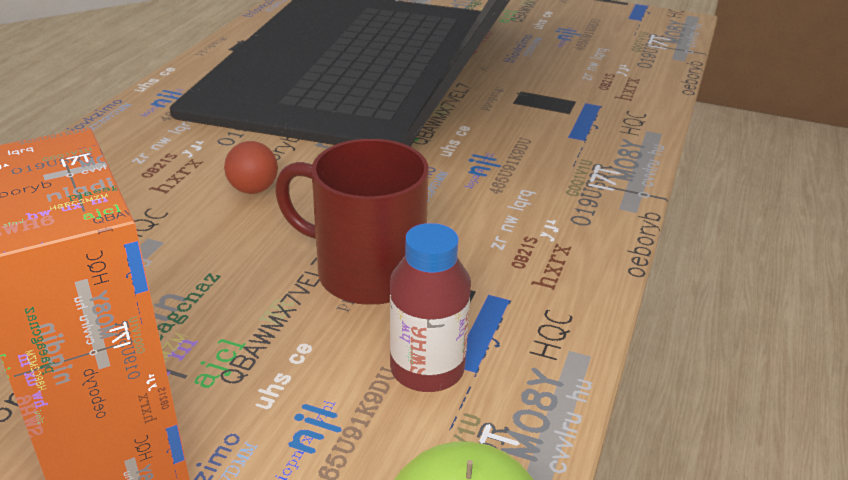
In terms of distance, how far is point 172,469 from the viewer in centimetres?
42.4

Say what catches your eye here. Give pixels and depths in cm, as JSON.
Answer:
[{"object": "ball", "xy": [250, 167], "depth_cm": 66.8}, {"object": "bottle", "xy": [429, 311], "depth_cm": 48.2}]

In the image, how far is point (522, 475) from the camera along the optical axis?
1.275ft

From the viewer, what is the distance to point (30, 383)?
0.357 metres

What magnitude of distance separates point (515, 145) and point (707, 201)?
1.290 metres

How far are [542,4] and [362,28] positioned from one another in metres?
0.253

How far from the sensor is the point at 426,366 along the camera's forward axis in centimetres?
50.7

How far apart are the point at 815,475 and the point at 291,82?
3.321 feet

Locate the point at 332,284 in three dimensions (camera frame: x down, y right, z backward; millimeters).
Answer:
(31, -64, -587)

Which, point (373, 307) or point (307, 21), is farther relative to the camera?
point (307, 21)

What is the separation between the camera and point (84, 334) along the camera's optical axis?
357 millimetres

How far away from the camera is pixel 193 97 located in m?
0.810

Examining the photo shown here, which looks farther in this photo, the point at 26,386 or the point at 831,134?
the point at 831,134

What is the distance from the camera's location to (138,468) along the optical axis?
0.413 meters

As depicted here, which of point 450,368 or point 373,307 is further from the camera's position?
point 373,307

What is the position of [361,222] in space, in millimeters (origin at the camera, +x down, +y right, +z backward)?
(-11, -40, -545)

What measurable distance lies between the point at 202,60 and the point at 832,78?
1.829 m

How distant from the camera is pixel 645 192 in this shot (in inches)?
28.06
